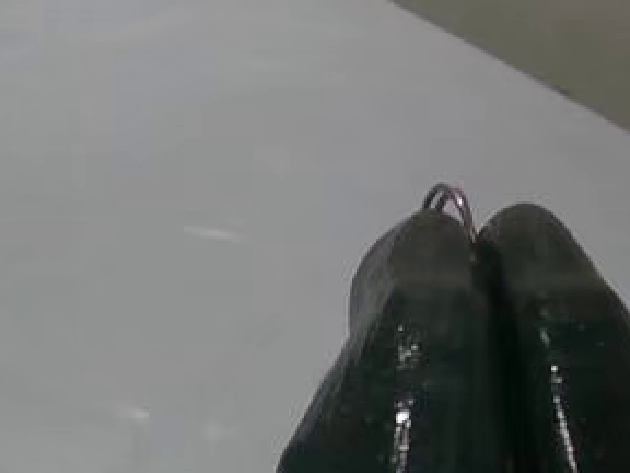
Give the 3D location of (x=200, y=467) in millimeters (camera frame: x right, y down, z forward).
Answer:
(-32, 65, 258)

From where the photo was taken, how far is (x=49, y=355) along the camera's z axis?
1.003ft

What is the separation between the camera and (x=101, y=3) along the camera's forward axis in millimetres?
858

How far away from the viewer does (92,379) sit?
0.294 metres

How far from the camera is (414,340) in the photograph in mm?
68

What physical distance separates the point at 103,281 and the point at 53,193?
83 mm

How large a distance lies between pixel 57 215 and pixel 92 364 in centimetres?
11.4

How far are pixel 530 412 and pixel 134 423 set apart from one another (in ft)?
0.737

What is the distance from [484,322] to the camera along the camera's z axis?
0.073m

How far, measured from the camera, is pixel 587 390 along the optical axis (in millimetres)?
65

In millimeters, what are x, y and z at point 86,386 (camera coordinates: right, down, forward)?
(-72, 47, 291)

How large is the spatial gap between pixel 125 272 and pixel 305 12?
51.2cm

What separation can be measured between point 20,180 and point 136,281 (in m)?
0.113

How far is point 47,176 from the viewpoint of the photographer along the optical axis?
42.9 cm

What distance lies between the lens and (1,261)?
0.359 m

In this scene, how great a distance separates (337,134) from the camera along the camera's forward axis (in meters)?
0.484

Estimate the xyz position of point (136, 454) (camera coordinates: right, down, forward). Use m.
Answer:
(-0.051, 0.063, 0.264)
